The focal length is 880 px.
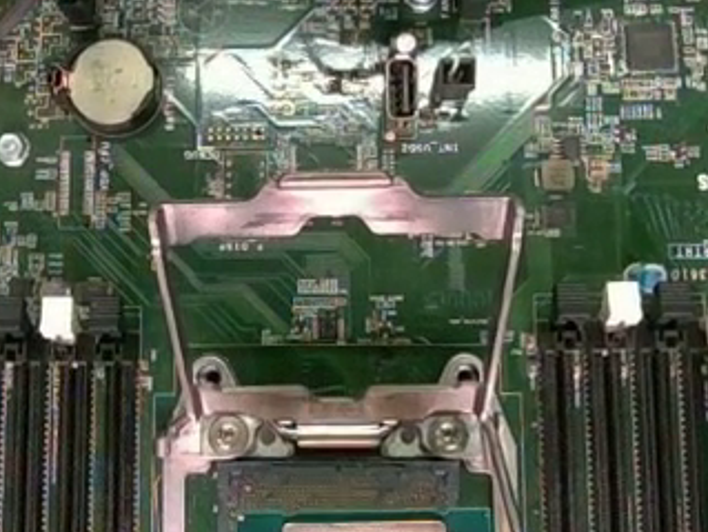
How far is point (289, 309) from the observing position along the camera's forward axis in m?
0.195

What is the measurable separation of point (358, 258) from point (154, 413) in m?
0.056

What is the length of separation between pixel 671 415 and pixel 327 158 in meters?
0.092

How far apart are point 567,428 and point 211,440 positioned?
2.96 inches

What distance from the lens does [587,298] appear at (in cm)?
18.2

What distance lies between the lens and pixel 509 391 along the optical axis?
0.193 m

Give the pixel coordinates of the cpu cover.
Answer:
[258,213]

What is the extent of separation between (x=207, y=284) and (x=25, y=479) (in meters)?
0.058

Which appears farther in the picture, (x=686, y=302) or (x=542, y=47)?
(x=542, y=47)

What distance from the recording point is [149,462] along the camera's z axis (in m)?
0.189

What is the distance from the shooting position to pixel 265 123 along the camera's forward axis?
0.200 m

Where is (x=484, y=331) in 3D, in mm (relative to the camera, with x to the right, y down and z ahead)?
(28, 14, 195)

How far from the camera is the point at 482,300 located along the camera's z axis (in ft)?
0.643

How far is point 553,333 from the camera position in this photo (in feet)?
0.626

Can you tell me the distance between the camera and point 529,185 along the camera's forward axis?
20.0 centimetres

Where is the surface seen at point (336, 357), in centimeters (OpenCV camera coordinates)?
(-0.4, 2.0, 19.4)
